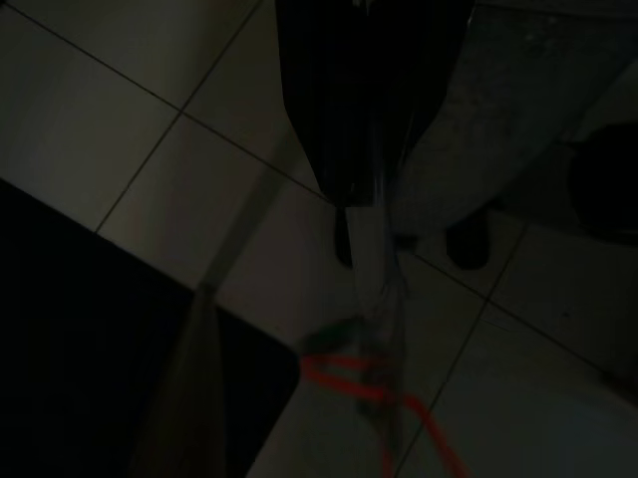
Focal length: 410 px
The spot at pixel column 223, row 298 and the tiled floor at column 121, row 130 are 334 mm apart.
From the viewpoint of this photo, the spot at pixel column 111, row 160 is 680 mm away.
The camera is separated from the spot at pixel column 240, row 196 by 665 mm.
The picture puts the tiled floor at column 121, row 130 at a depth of 681 mm.
